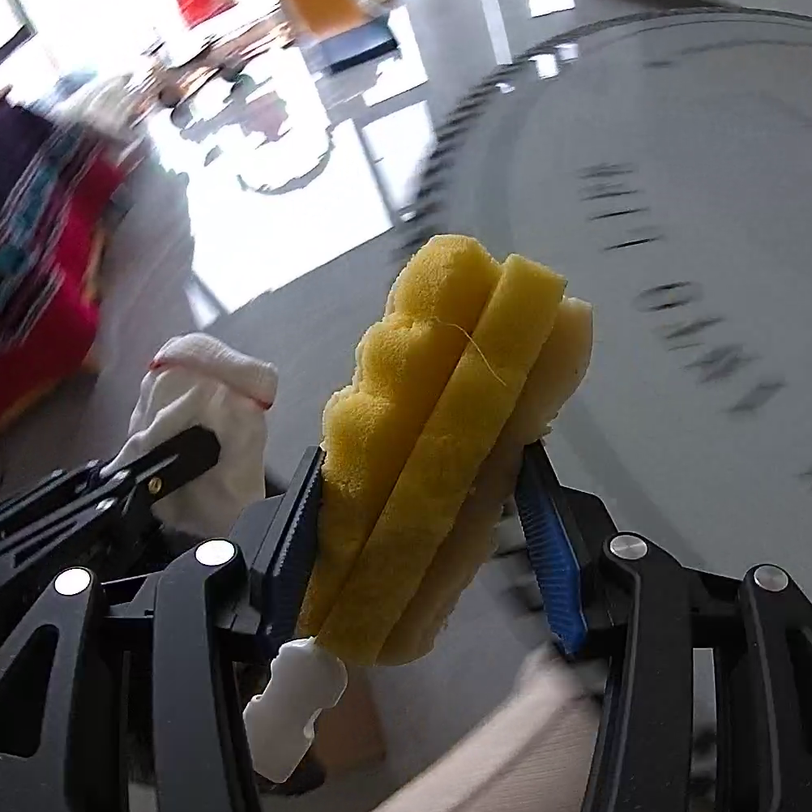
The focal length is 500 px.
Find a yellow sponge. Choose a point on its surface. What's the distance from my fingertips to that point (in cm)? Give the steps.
Where the fingertips would meet: pixel (427, 470), depth ≈ 12.9 cm
Yellow sponge: pixel (469, 416), depth ≈ 9.8 cm
Forward = object depth - fingertip depth = 9.8 - 12.9 = -3.1 cm
Right of the fingertips ≈ 0.8 cm
Down from the fingertips ≈ -2.0 cm
Total distance = sqrt(forward^2 + right^2 + down^2) = sqrt((-3.1)^2 + 0.8^2 + (-2.0)^2) = 3.8 cm
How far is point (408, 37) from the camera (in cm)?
191.8
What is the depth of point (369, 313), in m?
0.877
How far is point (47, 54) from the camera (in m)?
2.185
